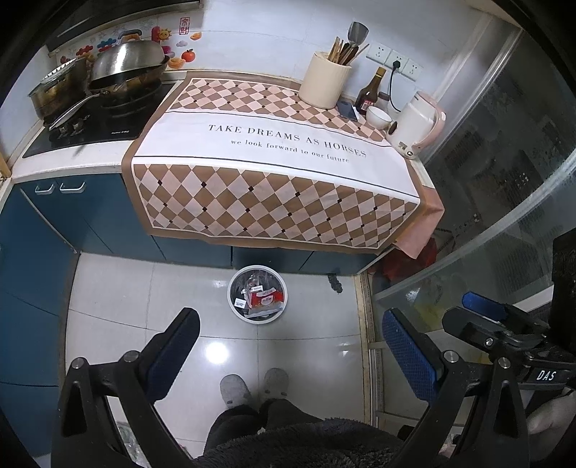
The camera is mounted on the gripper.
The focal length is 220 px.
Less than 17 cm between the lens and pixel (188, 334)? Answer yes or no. Yes
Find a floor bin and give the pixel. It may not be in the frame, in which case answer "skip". (257, 320)
